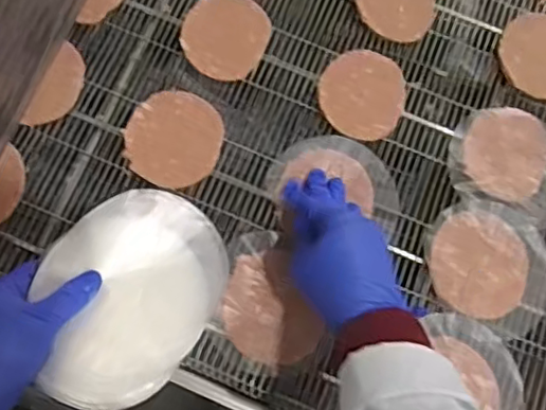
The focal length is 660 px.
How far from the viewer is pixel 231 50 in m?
0.64

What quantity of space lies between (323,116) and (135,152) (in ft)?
0.59

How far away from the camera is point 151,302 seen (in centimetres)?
49.5

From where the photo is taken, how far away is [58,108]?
605 mm

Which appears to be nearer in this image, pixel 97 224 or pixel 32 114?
pixel 97 224

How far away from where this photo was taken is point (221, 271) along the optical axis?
1.694 ft

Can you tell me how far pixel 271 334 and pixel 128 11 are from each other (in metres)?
0.34

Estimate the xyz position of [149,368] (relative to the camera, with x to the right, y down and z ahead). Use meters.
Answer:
(-0.088, 0.115, 0.474)

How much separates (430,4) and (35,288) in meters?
0.47

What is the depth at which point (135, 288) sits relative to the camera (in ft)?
1.63

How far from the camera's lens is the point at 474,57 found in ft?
2.22

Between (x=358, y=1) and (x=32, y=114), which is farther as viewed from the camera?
(x=358, y=1)

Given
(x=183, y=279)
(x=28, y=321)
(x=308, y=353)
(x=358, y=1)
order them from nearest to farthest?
(x=28, y=321), (x=183, y=279), (x=308, y=353), (x=358, y=1)

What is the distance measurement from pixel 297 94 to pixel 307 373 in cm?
25.8

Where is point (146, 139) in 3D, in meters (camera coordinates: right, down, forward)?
(-0.118, -0.061, 0.607)

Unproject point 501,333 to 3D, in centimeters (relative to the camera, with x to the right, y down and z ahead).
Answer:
(20.0, 11.2, 61.1)

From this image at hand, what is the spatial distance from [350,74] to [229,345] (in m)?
0.28

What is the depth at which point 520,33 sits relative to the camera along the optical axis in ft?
2.25

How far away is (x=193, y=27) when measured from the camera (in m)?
0.64

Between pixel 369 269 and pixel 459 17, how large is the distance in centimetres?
32.0

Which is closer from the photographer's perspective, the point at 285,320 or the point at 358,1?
the point at 285,320

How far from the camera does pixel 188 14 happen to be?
643 mm

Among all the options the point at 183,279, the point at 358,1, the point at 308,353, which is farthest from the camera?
the point at 358,1
